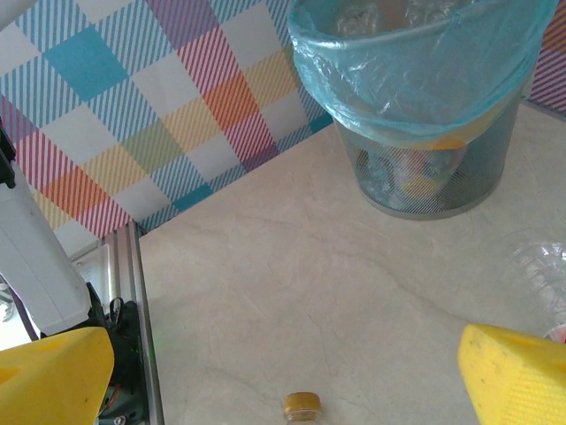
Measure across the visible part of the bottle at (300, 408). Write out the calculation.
True span ≈ 4.1 cm
Edges: (284, 408), (320, 408)
Span in the image = 320 - 284 = 36 px
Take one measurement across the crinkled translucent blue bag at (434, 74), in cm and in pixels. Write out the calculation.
True span ≈ 22.5 cm
Edges: (300, 74), (530, 74)
Span in the image = 530 - 300 = 230 px
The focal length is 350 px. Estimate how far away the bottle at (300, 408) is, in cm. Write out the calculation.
Depth = focal length × true span / span in the image = 350 × 4.1 / 36 = 39.9 cm
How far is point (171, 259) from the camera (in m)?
0.629
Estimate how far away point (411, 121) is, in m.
0.344
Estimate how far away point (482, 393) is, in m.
0.084
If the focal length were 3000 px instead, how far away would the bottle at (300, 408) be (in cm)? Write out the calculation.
Depth = focal length × true span / span in the image = 3000 × 4.1 / 36 = 341.7 cm
